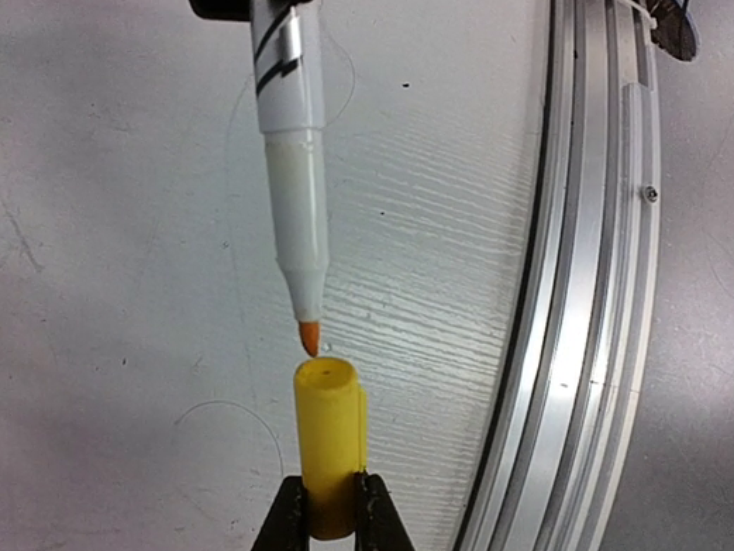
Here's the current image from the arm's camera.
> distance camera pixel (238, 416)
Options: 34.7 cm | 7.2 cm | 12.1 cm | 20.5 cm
20.5 cm
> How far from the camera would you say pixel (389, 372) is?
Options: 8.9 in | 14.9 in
8.9 in
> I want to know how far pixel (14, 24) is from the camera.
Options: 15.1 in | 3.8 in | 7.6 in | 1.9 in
7.6 in
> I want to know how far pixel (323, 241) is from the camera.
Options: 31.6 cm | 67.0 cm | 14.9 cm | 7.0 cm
7.0 cm
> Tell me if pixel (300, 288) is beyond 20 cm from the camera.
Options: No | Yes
No
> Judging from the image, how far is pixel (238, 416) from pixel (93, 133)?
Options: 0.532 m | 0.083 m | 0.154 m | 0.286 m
0.154 m
